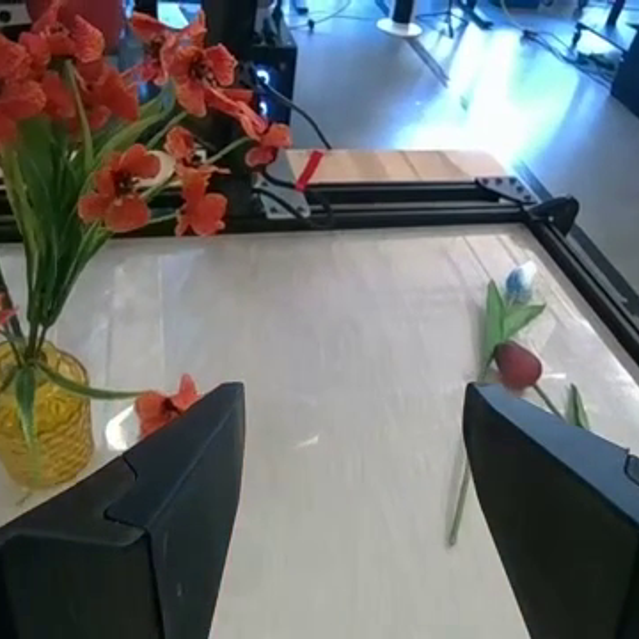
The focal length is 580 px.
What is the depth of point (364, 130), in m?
2.822
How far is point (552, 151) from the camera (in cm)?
290.6
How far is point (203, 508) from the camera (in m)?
0.074
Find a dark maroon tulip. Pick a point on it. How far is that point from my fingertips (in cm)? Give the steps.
Where the fingertips would meet: pixel (372, 413), depth ≈ 10.9 cm
Dark maroon tulip: pixel (517, 362), depth ≈ 50.9 cm
Ahead = object depth − fingertip depth = 50.9 − 10.9 = 40.0 cm
Right of the fingertips ≈ 16.6 cm
Down from the fingertips ≈ 2.4 cm
Distance = √(ahead² + right² + down²) = √(40.0² + 16.6² + 2.4²) = 43.4 cm
